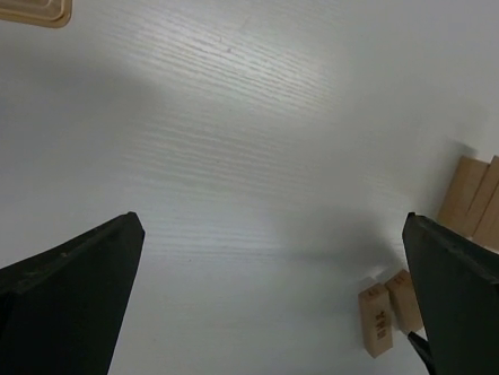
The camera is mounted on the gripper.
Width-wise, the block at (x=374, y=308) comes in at 1.2 inches.
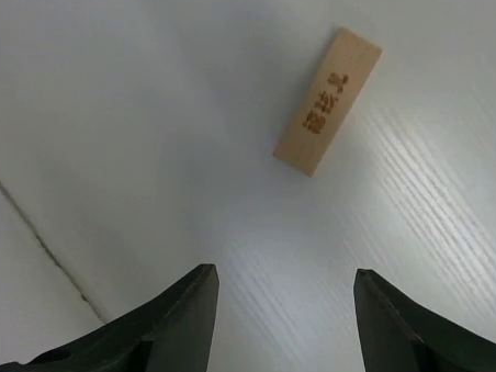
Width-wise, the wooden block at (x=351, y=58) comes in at 0.9 inches.
